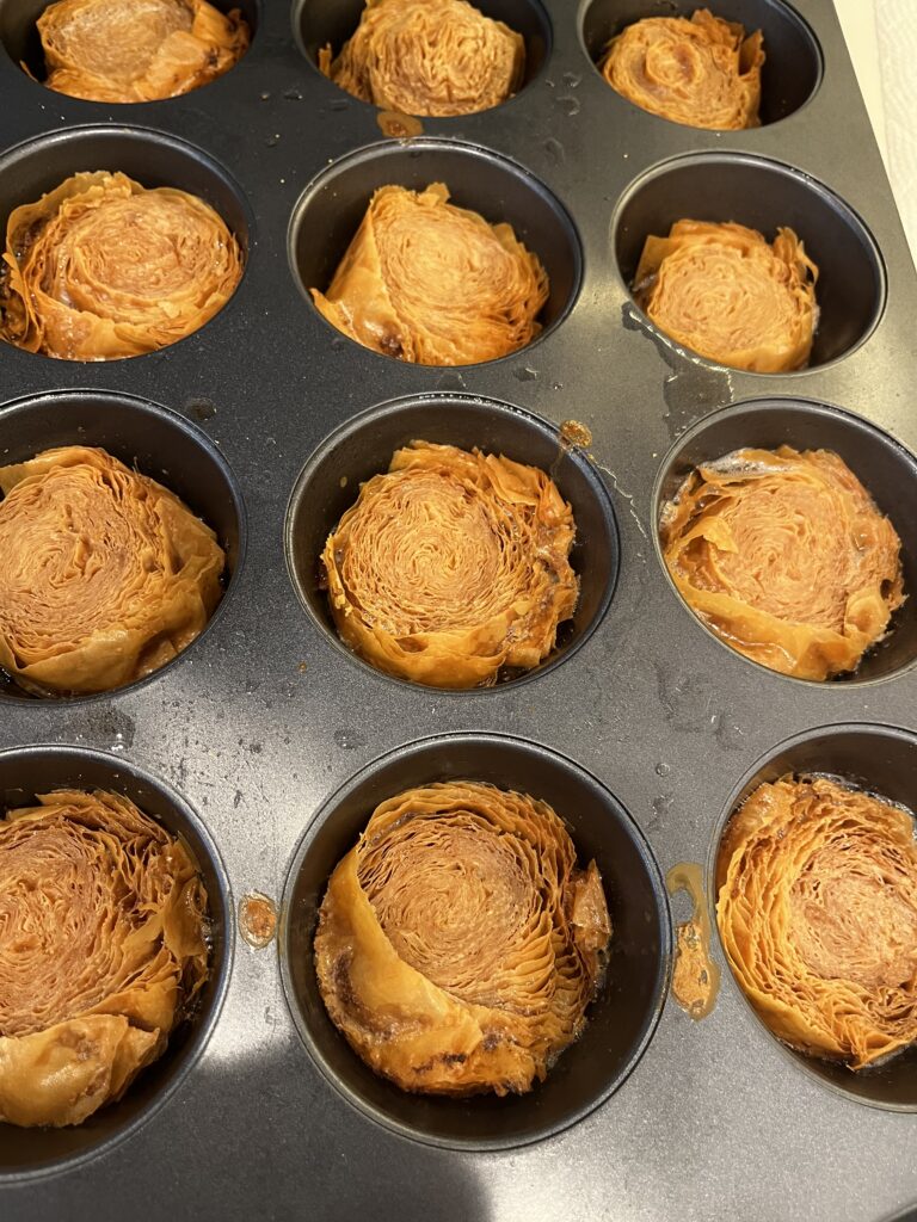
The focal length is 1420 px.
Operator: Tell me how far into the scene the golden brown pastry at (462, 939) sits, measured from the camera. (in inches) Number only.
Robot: 10.0
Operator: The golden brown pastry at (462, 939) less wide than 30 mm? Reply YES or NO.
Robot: NO
